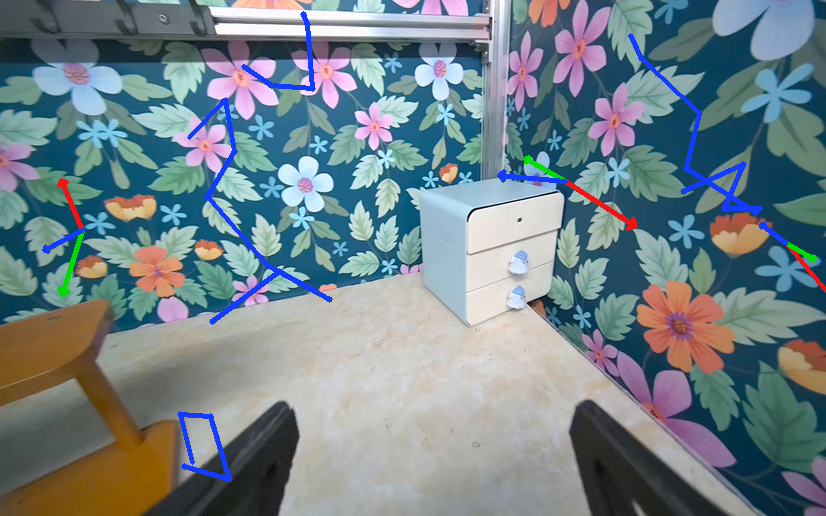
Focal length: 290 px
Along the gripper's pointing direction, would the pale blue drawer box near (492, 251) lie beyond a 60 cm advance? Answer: No.
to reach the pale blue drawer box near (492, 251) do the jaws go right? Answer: Yes.
